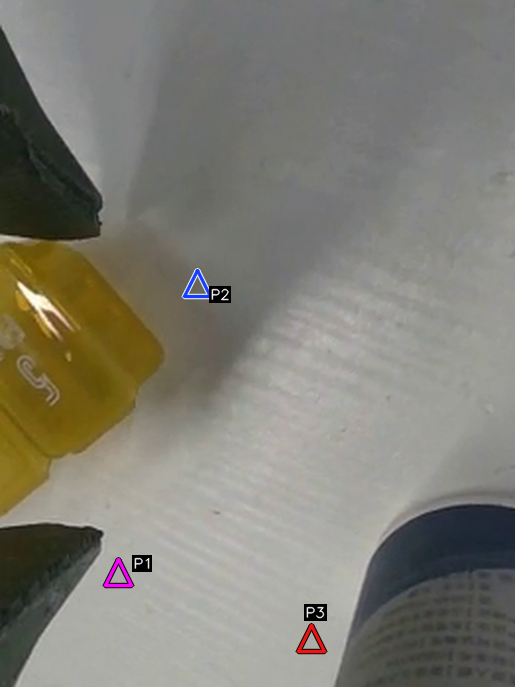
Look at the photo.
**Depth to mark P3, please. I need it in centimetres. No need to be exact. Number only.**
18

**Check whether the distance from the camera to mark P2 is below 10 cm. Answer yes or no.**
No.

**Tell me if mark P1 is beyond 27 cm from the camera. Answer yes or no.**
No.

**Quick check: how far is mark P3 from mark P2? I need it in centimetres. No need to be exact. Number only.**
9

